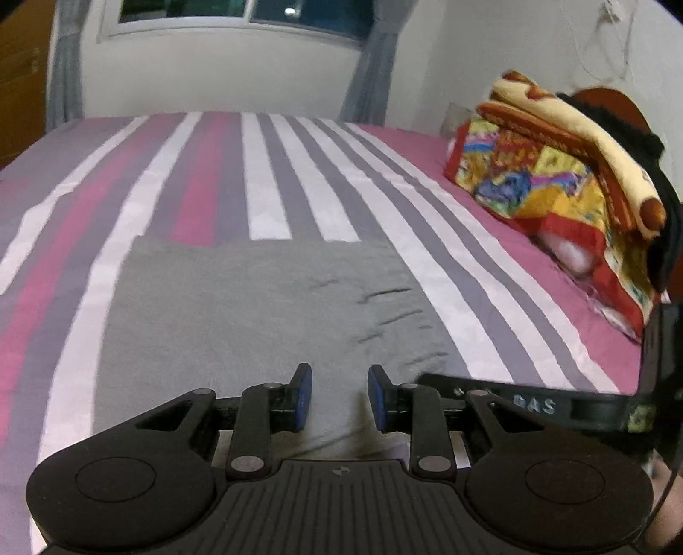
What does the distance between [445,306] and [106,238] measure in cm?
46.3

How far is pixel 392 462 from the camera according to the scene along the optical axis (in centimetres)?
6.3

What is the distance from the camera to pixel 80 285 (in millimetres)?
276

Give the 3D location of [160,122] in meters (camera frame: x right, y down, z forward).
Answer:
(-0.589, -0.578, 0.803)

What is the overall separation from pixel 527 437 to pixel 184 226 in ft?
1.448

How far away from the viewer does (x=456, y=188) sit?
0.777 meters

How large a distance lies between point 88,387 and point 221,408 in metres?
0.211

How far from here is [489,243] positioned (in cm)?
57.1

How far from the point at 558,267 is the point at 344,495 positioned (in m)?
0.749

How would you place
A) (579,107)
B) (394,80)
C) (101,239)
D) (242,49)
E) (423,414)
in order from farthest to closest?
1. (394,80)
2. (242,49)
3. (579,107)
4. (101,239)
5. (423,414)

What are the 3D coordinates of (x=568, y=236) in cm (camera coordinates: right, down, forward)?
(49.4, -13.6, 55.1)

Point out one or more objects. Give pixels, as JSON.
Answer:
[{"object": "flat grey pants", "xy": [256, 308]}]

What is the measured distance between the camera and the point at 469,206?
27.48 inches

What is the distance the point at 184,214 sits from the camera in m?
0.417

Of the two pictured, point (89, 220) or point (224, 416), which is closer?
point (224, 416)

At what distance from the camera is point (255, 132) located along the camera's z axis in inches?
31.71

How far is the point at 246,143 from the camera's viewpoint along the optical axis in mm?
707

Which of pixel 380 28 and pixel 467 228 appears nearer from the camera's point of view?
pixel 467 228
